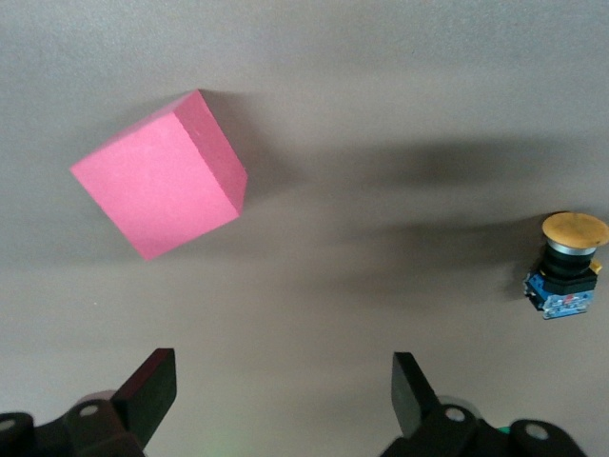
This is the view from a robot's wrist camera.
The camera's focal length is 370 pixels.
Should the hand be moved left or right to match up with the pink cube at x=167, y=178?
left
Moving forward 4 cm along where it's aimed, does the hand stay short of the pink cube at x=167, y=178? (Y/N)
N
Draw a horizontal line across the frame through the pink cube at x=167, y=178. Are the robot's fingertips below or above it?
below
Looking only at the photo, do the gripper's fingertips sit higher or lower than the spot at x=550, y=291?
lower
